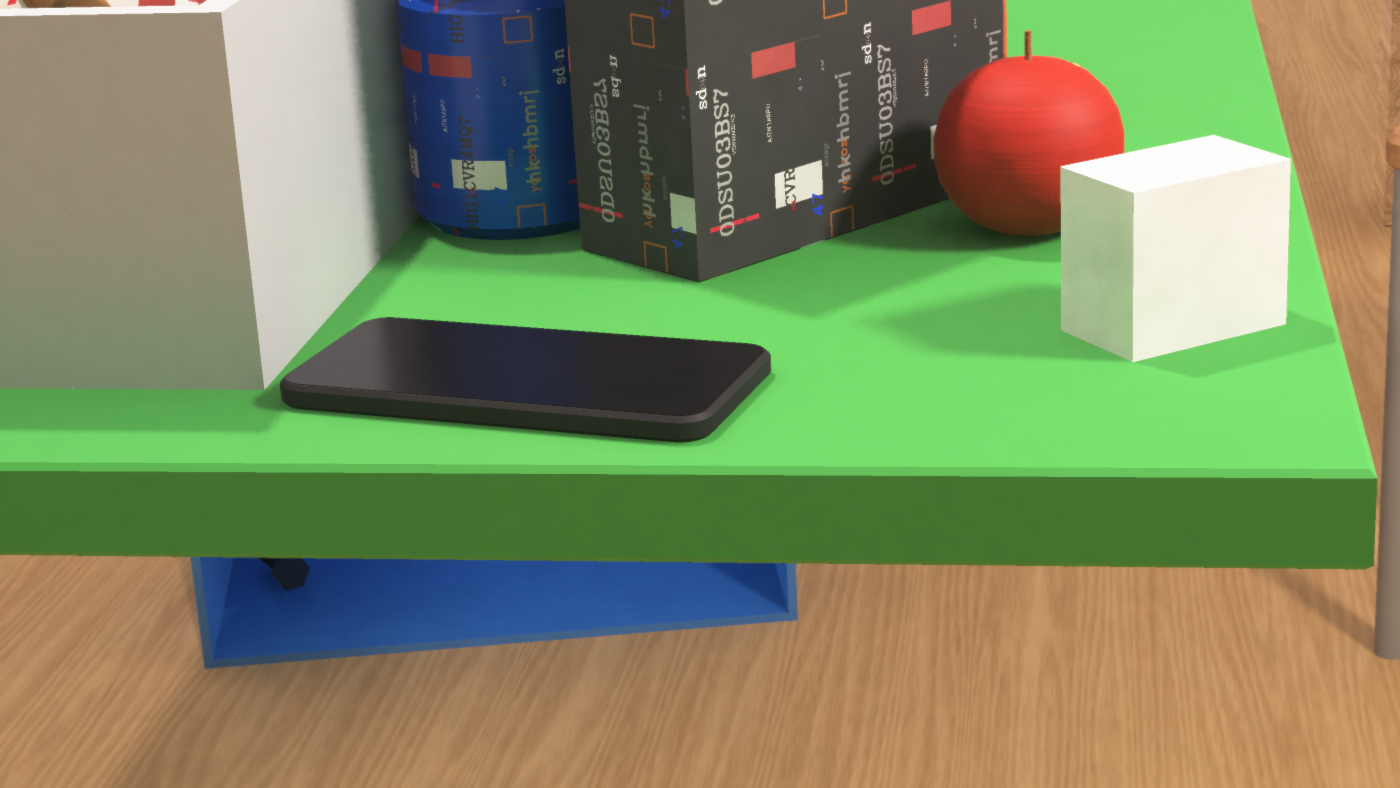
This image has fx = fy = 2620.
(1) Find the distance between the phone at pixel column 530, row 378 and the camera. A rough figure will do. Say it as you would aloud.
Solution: Eighty centimetres.
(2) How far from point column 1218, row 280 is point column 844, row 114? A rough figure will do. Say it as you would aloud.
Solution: Seventeen centimetres.
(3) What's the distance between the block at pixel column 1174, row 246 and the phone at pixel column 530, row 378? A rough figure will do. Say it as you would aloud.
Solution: Twenty centimetres.
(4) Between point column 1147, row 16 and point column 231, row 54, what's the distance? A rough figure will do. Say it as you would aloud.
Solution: Sixty centimetres.
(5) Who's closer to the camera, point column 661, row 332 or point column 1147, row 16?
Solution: Point column 661, row 332.
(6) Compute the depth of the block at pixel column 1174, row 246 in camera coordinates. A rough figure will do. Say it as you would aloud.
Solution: Eighty centimetres.
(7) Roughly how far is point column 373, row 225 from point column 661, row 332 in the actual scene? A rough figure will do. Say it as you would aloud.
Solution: Fourteen centimetres.
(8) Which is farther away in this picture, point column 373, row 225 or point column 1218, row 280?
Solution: Point column 373, row 225.
